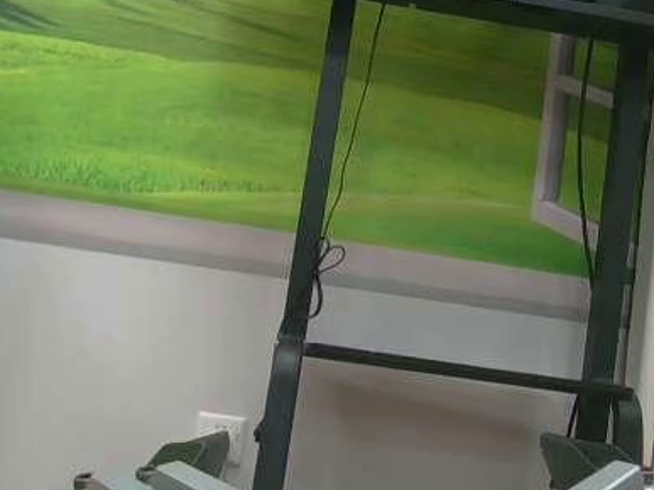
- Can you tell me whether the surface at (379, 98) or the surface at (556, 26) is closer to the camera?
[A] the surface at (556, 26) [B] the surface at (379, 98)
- [A] the surface at (556, 26)
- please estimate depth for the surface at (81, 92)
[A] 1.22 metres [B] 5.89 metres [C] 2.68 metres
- [A] 1.22 metres
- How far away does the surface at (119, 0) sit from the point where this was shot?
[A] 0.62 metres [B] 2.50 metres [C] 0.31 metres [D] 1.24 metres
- [D] 1.24 metres
